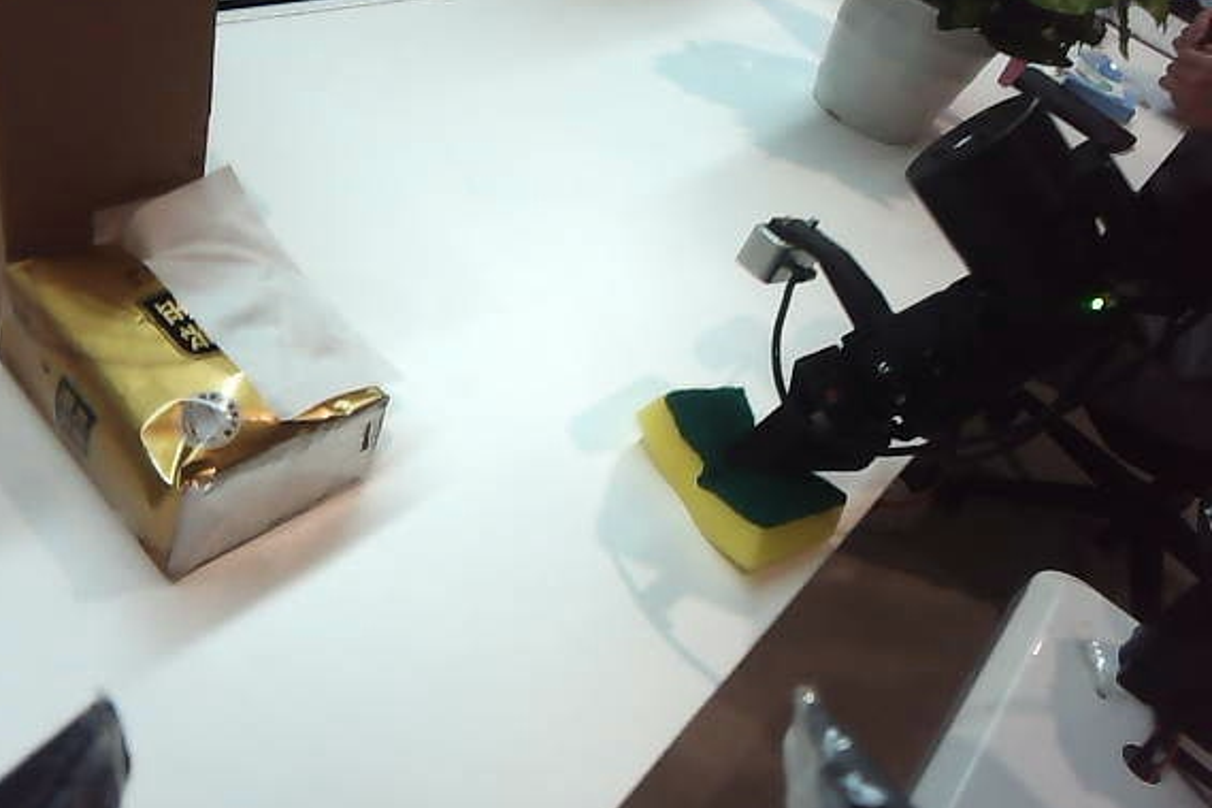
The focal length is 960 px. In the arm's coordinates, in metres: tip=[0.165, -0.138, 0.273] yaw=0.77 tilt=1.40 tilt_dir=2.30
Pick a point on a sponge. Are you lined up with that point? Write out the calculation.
Sponge: pixel (759, 516)
Going straight down, the gripper lands: below the picture
Error right in the picture ≈ 0.175 m
Error up in the picture ≈ 0.265 m
Picture right, in the arm's axes = (cos(yaw), sin(yaw)) = (cos(0.77), sin(0.77)) = (0.718, 0.696)
Picture up, in the arm's axes = (-sin(yaw), cos(yaw)) = (-0.696, 0.718)
Move = error right × picture right + error up × picture up = 0.175 × (0.718, 0.696) + 0.265 × (-0.696, 0.718) = (-0.059, 0.312) m
Target = tip + move = (0.165, -0.138) + (-0.059, 0.312) = (0.106, 0.174) m
Length of the move = √((-0.059)² + 0.312²) = 0.318 m
Lined up (within 0.02 m)? 0.318 ≥ 0.02, so no
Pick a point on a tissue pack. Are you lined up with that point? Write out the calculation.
Tissue pack: pixel (143, 399)
Going straight down, the gripper lands: below the picture
Error right in the picture ≈ -0.102 m
Error up in the picture ≈ 0.223 m
Picture right, in the arm's axes = (cos(yaw), sin(yaw)) = (cos(0.77), sin(0.77)) = (0.718, 0.696)
Picture up, in the arm's axes = (-sin(yaw), cos(yaw)) = (-0.696, 0.718)
Move = error right × picture right + error up × picture up = -0.102 × (0.718, 0.696) + 0.223 × (-0.696, 0.718) = (-0.228, 0.089) m
Target = tip + move = (0.165, -0.138) + (-0.228, 0.089) = (-0.063, -0.049) m
Length of the move = √((-0.228)² + 0.089²) = 0.245 m
Lined up (within 0.02 m)? 0.245 ≥ 0.02, so no
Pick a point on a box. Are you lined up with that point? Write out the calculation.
Box: pixel (35, 7)
Going straight down, the gripper lands: below the picture
Error right in the picture ≈ -0.158 m
Error up in the picture ≈ 0.287 m
Picture right, in the arm's axes = (cos(yaw), sin(yaw)) = (cos(0.77), sin(0.77)) = (0.718, 0.696)
Picture up, in the arm's axes = (-sin(yaw), cos(yaw)) = (-0.696, 0.718)
Move = error right × picture right + error up × picture up = -0.158 × (0.718, 0.696) + 0.287 × (-0.696, 0.718) = (-0.313, 0.096) m
Target = tip + move = (0.165, -0.138) + (-0.313, 0.096) = (-0.148, -0.042) m
Length of the move = √((-0.313)² + 0.096²) = 0.327 m
Lined up (within 0.02 m)? 0.327 ≥ 0.02, so no
